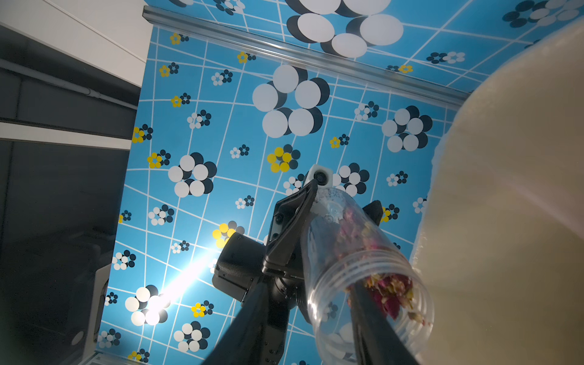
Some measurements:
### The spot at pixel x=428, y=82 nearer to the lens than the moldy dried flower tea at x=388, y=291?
no

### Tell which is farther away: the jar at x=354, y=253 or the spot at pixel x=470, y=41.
the spot at pixel x=470, y=41

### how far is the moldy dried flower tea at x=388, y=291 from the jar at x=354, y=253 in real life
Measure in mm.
22 mm

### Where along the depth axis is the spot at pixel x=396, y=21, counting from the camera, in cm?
41.2 cm

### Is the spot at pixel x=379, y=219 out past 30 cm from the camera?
no

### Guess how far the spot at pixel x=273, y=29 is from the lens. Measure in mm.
554 mm

